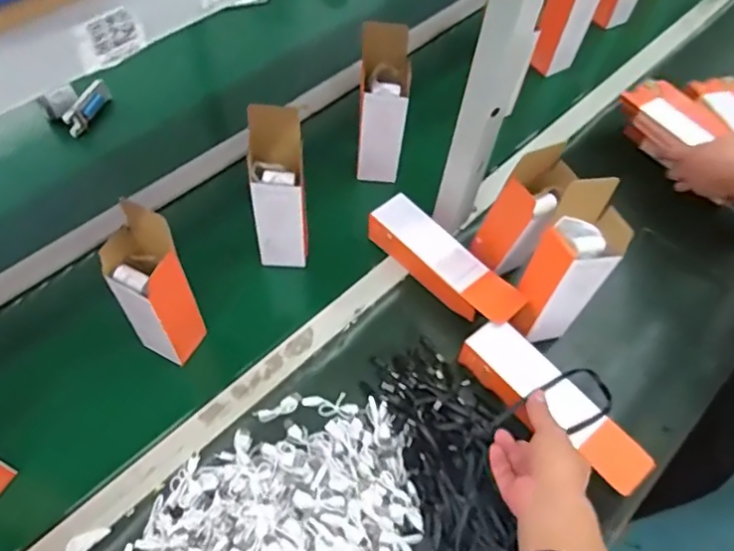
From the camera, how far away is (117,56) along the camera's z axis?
323 millimetres

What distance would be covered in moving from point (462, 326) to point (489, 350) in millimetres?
82

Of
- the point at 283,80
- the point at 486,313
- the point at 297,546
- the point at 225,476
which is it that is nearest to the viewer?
the point at 297,546

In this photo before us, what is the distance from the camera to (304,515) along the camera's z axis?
619mm

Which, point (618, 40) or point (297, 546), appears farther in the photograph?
point (618, 40)

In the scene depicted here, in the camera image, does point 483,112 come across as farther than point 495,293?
No

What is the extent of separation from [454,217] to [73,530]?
0.611 m

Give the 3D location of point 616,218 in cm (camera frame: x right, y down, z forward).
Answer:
(28.7, -6.6, 66.3)

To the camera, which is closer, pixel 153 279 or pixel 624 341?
pixel 153 279

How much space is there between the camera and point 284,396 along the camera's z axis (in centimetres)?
72.1

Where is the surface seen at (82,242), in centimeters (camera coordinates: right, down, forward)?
(-41.0, -4.8, 82.8)

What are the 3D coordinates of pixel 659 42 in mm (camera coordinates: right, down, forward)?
(577, -460, 1136)

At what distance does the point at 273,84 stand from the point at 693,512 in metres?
1.357

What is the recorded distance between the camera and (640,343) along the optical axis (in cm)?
79.4

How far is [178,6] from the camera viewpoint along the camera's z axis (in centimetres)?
33.0

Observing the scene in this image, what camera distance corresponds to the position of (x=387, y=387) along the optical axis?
0.746 metres

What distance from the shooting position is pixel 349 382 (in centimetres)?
74.9

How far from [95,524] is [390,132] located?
620mm

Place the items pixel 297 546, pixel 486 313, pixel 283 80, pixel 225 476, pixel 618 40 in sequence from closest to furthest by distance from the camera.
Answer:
pixel 297 546, pixel 225 476, pixel 486 313, pixel 283 80, pixel 618 40

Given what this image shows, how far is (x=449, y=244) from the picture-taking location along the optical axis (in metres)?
0.796

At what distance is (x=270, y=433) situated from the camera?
70.4cm

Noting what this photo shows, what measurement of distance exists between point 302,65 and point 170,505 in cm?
82.3

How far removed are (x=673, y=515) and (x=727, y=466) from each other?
45.2 cm
